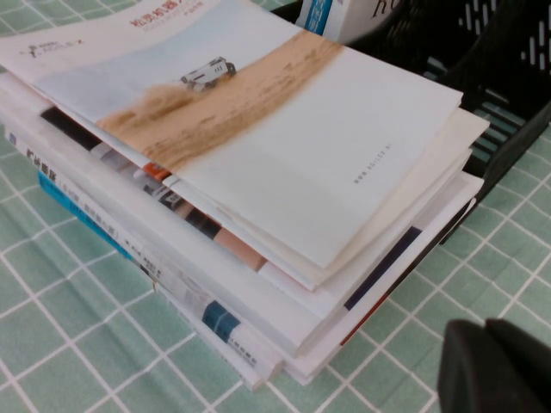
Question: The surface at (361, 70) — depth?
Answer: 15.8 in

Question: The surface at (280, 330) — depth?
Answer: 10.3 in

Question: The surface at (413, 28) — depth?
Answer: 23.0 in

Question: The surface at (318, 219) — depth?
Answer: 11.6 in

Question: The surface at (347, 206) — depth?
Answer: 12.0 in

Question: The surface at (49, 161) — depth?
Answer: 12.9 in

